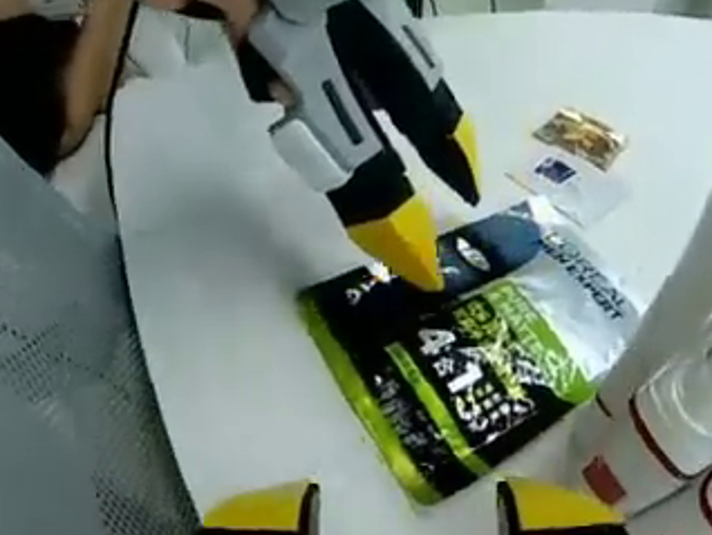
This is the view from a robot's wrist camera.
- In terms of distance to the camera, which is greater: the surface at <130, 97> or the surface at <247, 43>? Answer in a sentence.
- The surface at <130, 97> is further away.
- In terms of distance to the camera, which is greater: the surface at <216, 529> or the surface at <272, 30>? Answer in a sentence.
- The surface at <272, 30> is further away.
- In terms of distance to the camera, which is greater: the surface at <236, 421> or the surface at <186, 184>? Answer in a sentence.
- The surface at <186, 184> is further away.
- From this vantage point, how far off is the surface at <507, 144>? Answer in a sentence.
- The camera is 318 mm from the surface at <507, 144>.
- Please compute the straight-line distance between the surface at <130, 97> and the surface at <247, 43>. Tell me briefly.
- Straight line: 304 mm.
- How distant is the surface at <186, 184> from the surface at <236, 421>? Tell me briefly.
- Around 169 mm.
